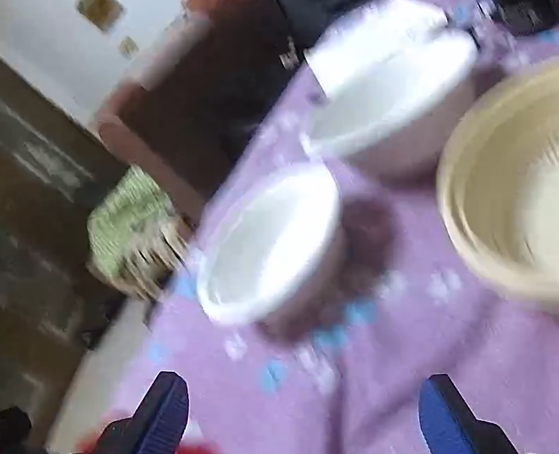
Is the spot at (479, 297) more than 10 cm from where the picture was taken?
yes
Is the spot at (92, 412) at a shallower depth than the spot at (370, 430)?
no
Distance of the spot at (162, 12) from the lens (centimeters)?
208.1
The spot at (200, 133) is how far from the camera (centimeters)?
143.6
